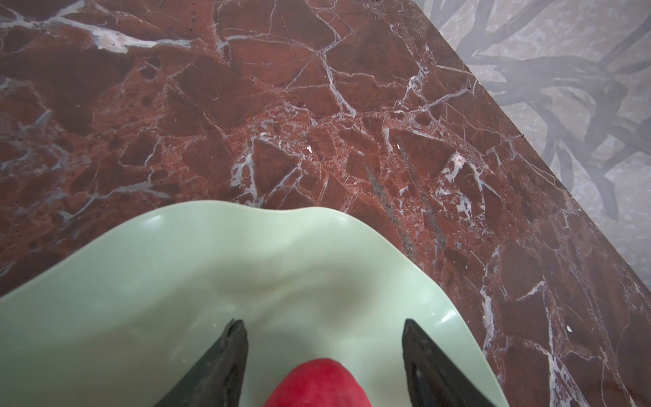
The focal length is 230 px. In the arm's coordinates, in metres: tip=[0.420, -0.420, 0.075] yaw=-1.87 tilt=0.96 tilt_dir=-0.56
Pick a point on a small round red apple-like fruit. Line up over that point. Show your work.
Small round red apple-like fruit: at (317, 384)
Where the gripper would land: (294, 331)
Gap right in the image ≈ 0.004 m
Gap up in the image ≈ -0.020 m
Image right, in the arm's axes = (cos(yaw), sin(yaw)) = (cos(-1.87), sin(-1.87)) = (-0.295, -0.956)
Image up, in the arm's axes = (-sin(yaw), cos(yaw)) = (0.956, -0.295)
Move = gap right × image right + gap up × image up = 0.004 × (-0.295, -0.956) + (-0.020) × (0.956, -0.295) = (-0.020, 0.002) m
Goal = tip + move = (0.420, -0.420) + (-0.020, 0.002) = (0.400, -0.418) m
Length of the move = √((-0.020)² + 0.002²) = 0.02010 m
Lined up already (within 0.02 m)? 0.02010 ≥ 0.02, so no
